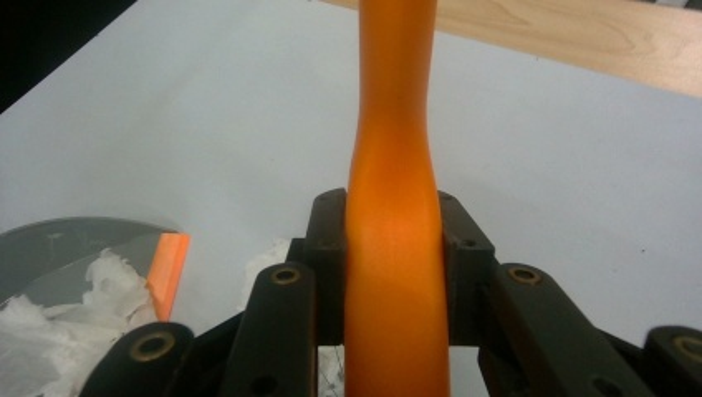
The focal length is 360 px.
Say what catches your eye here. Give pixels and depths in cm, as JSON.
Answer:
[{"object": "orange brush handle", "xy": [394, 205], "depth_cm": 8.6}]

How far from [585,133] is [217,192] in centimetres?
22.1

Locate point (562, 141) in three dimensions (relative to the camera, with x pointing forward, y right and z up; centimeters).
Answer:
(19.8, 11.7, 3.1)

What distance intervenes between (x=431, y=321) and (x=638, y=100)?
208mm

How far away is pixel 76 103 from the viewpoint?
312mm

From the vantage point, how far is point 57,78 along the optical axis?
0.336 meters

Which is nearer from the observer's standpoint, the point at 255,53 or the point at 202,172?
the point at 202,172

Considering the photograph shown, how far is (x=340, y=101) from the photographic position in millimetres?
247

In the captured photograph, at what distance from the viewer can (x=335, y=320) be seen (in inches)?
3.10

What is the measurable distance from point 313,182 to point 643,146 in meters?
0.180

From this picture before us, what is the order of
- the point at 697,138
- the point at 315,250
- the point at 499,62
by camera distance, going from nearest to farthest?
the point at 315,250 → the point at 697,138 → the point at 499,62

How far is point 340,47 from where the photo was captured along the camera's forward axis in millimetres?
273

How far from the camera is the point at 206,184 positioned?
0.782ft

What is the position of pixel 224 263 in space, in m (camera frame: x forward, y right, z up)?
(0.208, -0.073, -0.038)

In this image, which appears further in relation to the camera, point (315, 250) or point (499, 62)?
point (499, 62)

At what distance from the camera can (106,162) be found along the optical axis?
0.885 ft

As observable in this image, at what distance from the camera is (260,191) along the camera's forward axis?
0.744 ft

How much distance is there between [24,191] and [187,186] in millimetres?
146
